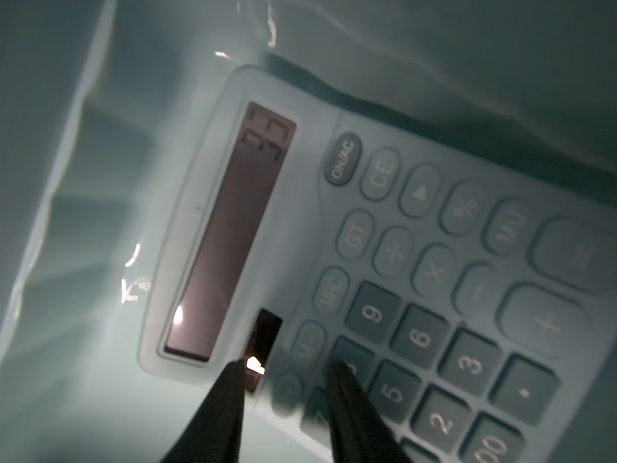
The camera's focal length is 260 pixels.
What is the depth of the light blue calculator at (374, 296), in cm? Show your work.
Actual size: about 14.1 cm
Edges: (172, 218), (592, 382)
Apparent size = sqrt((592 - 172)^2 + (382 - 218)^2) = 451 px
Depth = focal length * actual size / apparent size = 260 * 14.1 / 451 = 8.1 cm
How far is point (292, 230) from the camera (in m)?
0.098
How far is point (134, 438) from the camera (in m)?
0.134
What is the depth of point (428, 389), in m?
0.087
